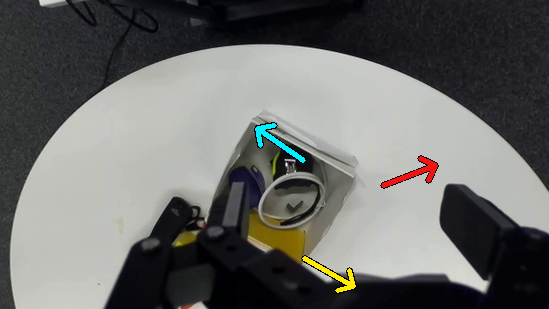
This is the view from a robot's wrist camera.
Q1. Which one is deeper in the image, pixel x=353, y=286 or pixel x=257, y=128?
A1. Pixel x=257, y=128.

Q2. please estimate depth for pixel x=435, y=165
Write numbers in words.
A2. Twenty-three inches.

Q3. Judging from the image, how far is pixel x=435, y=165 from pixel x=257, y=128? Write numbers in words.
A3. Twelve inches.

